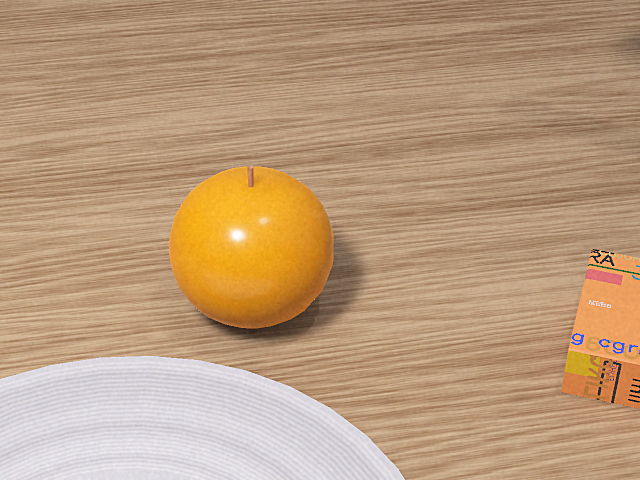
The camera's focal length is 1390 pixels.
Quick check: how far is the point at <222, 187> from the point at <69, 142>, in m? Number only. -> 0.173
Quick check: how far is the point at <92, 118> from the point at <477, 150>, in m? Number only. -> 0.213
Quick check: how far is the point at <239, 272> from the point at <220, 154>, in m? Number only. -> 0.165
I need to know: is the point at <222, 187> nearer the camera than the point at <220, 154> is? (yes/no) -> yes
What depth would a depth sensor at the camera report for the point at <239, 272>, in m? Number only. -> 0.596
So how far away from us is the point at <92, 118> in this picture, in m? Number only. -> 0.773
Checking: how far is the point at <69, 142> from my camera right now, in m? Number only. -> 0.755
